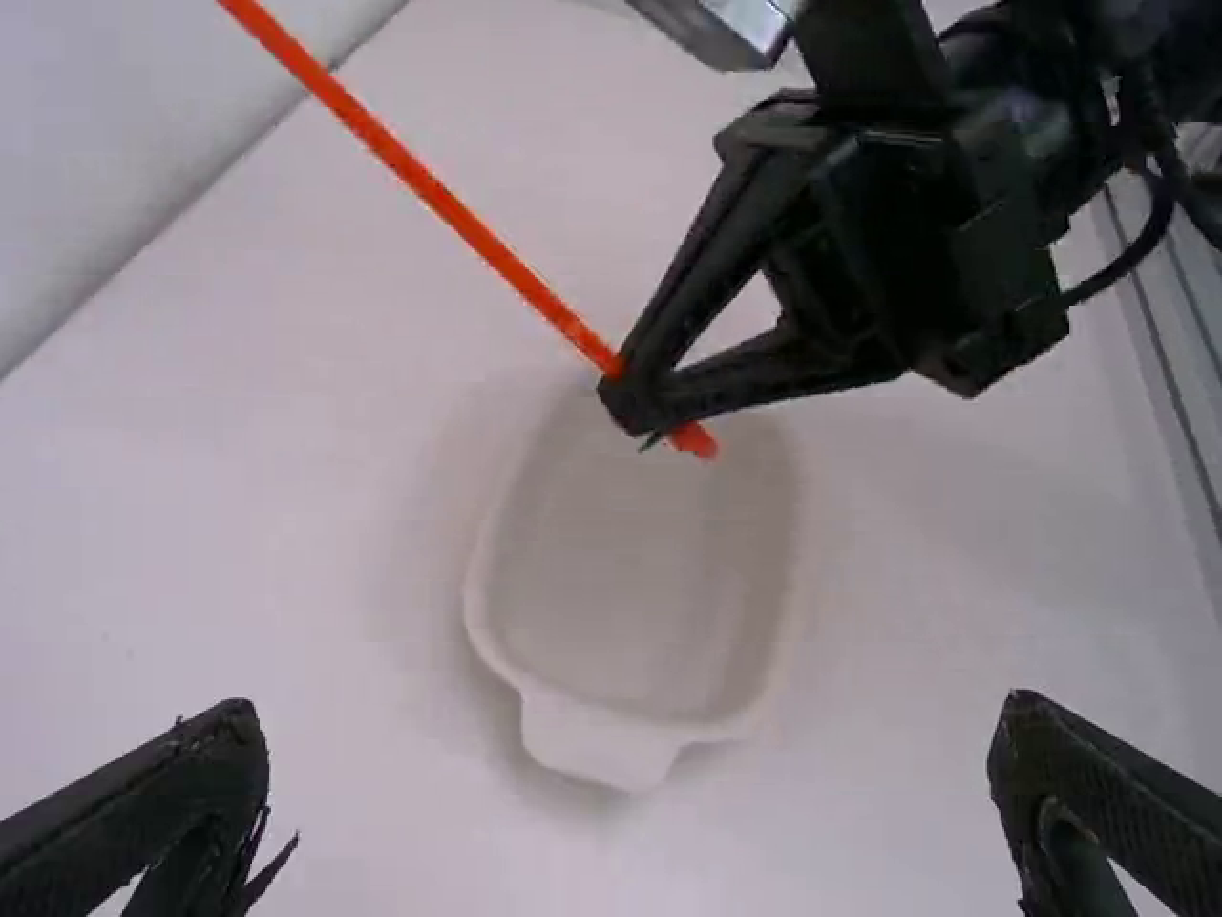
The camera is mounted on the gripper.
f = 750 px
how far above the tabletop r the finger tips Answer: 22.8 cm.
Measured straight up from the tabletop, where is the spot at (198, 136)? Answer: 1.9 cm.
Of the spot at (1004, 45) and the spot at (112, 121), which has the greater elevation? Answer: The spot at (1004, 45).
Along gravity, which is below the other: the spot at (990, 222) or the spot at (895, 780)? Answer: The spot at (895, 780).
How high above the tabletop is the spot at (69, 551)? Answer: 0.0 cm.
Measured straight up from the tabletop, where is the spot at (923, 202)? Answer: 23.4 cm.
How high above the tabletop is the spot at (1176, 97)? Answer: 25.5 cm.
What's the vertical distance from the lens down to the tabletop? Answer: 32.3 cm.
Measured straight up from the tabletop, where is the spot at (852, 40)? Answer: 25.3 cm.
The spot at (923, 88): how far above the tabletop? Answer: 25.3 cm.
